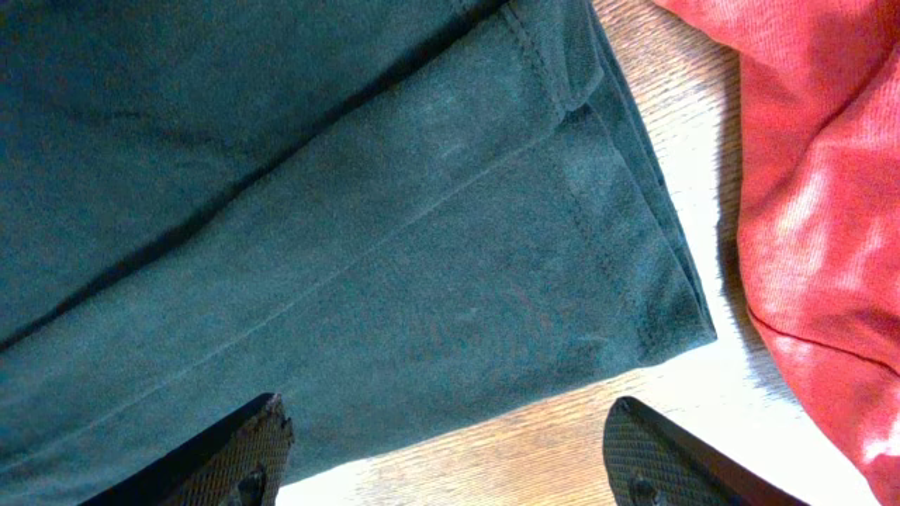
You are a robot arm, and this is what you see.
Aligning with the wrinkled cloth at [339, 212]. Lateral correction? Vertical correction, in millimetres? A rough figure will do.
Answer: 43mm left, then 10mm up
Could you work out the full three-part move from my fingertips to the red garment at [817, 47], in millimetres? A rough figure will do.
Answer: 94mm right, then 71mm up, then 55mm forward
Camera-to-wrinkled cloth at [339, 212] range, in millimetres? A rough figure will do.
Answer: approx. 181mm
